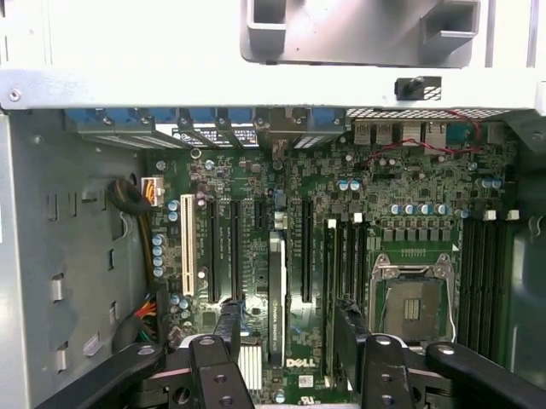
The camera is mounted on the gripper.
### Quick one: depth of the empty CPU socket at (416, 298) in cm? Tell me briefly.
The empty CPU socket at (416, 298) sits about 30.0 cm away.

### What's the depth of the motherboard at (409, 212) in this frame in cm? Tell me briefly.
Around 28.6 cm.

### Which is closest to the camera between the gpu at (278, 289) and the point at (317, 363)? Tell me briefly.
I'd say the gpu at (278, 289).

